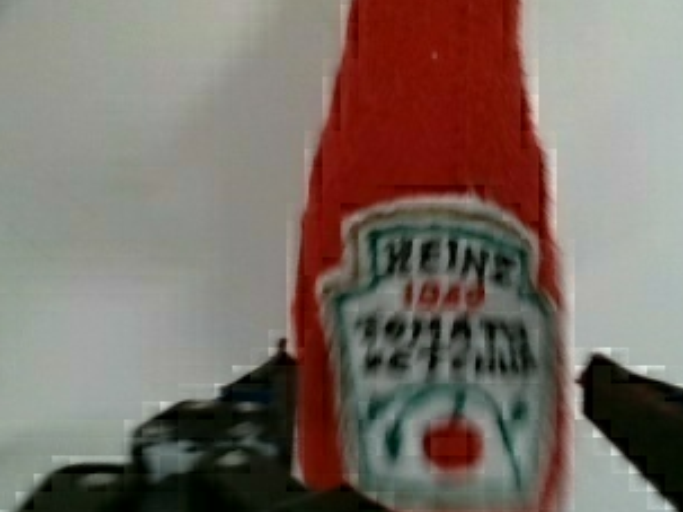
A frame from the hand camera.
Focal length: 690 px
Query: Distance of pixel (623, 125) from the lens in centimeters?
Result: Around 22.4 cm.
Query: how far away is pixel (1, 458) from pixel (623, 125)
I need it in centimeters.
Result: Approximately 21.3 cm.
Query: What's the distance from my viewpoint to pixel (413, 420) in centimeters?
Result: Approximately 15.5 cm.
